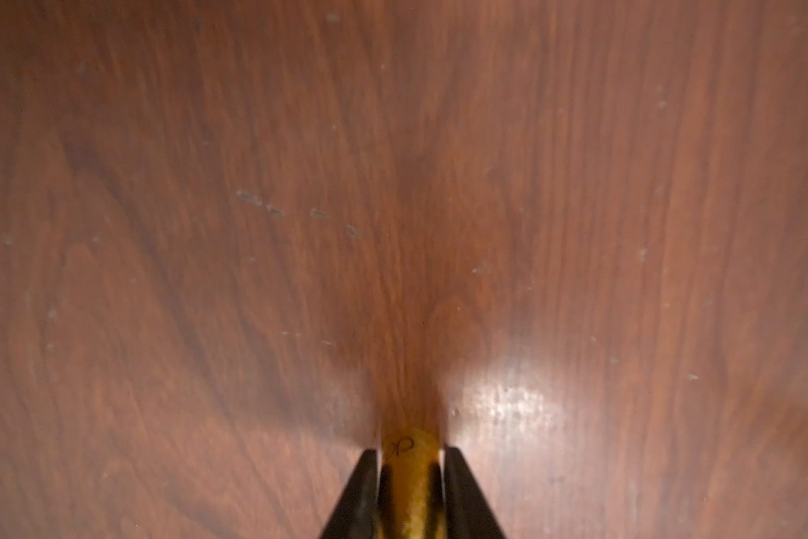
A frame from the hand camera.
What is the distance between the camera and the gold lipstick cap at <412, 478>?
About 3.2 inches
